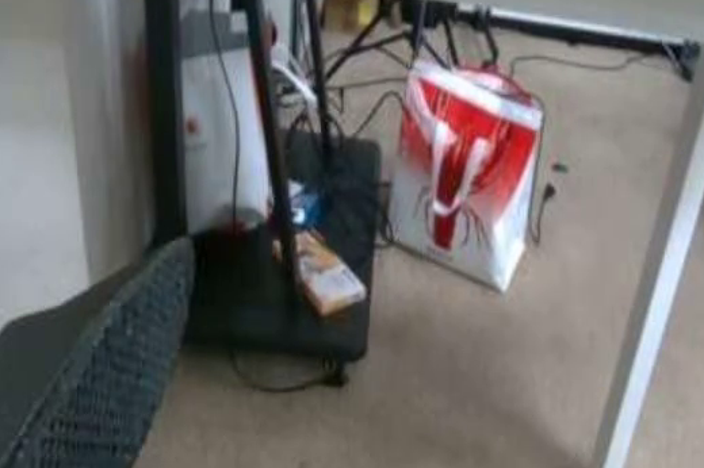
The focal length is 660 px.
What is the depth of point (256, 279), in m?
1.177
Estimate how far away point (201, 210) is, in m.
1.150
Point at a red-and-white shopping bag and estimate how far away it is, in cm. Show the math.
Location: (471, 126)
Endpoints: (396, 166), (531, 186)
Apparent size = sqrt((531 - 396)^2 + (186 - 166)^2) = 136 px
Actual size: about 28.7 cm
Depth = focal length * actual size / apparent size = 660 * 28.7 / 136 = 139.3 cm
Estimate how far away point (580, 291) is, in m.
1.451
